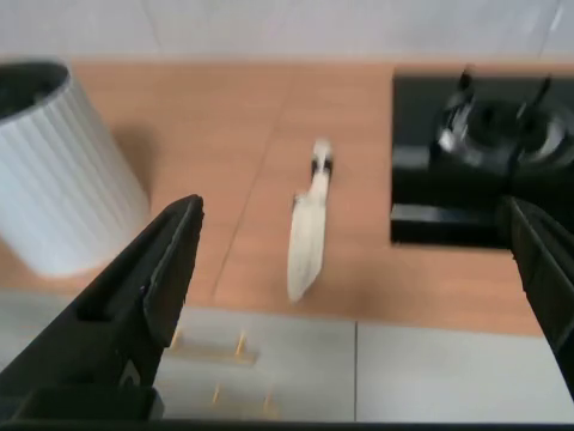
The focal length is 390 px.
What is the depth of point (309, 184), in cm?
56.5
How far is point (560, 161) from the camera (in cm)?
56.3
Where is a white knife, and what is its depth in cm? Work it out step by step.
Location: (307, 220)
Edge pixels: (291, 219), (325, 222)
Span in the image = √((325 - 291)² + (222 - 219)²) = 34 px
Actual span ≈ 4.4 cm
Depth = focal length × actual span / span in the image = 390 × 4.4 / 34 = 50.5 cm
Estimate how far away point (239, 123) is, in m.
0.663
